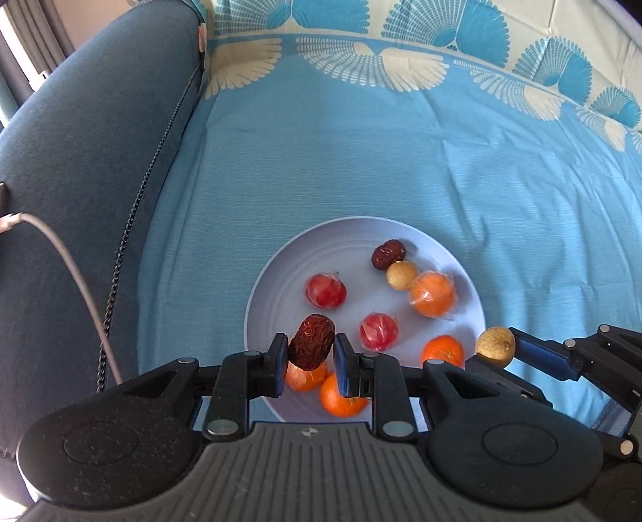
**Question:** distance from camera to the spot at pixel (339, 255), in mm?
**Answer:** 260 mm

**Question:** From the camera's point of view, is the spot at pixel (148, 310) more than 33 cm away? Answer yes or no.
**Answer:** no

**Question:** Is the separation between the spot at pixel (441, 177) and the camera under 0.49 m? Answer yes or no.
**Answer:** yes

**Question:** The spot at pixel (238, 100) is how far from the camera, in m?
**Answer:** 0.366 m

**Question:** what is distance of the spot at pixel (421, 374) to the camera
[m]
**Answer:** 0.095 m

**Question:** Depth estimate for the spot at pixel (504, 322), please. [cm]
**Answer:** 24.0 cm

